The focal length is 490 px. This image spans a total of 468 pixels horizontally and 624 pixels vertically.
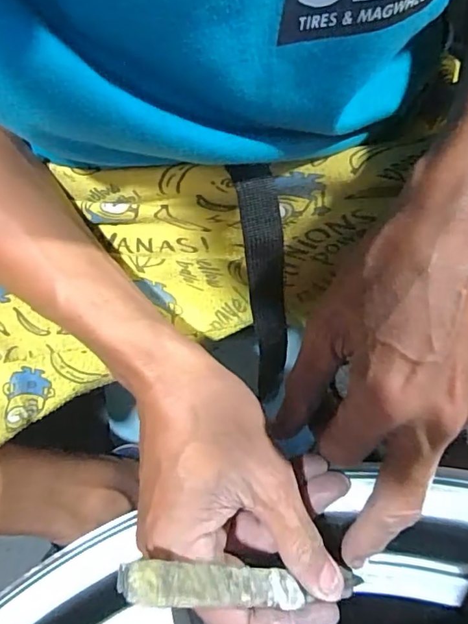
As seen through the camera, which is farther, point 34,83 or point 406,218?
point 406,218

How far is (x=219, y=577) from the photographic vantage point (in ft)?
0.73

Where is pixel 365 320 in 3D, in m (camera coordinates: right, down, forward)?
(0.056, 0.003, 0.217)

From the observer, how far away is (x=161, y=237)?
0.30 metres

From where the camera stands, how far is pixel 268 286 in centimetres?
28.7

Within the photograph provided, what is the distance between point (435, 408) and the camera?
210mm

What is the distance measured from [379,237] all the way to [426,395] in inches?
2.70

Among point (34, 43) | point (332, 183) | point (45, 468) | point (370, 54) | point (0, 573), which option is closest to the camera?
point (34, 43)

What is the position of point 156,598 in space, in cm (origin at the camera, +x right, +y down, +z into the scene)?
(-3.0, 10.8, 19.8)

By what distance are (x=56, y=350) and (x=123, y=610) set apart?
150 mm

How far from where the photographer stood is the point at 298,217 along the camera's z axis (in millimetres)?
278

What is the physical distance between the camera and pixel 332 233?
27.8cm

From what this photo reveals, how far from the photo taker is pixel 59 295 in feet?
0.81

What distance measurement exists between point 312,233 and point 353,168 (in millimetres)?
41

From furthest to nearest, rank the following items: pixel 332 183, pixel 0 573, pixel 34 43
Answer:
pixel 0 573, pixel 332 183, pixel 34 43

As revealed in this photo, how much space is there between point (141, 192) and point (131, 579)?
190 millimetres

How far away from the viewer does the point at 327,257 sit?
0.28 m

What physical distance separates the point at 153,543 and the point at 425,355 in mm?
142

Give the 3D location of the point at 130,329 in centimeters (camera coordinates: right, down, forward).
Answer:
(-5.2, 0.8, 24.6)

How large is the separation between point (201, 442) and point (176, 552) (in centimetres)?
4.6

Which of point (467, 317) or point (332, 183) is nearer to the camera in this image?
point (467, 317)

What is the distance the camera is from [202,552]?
0.740ft
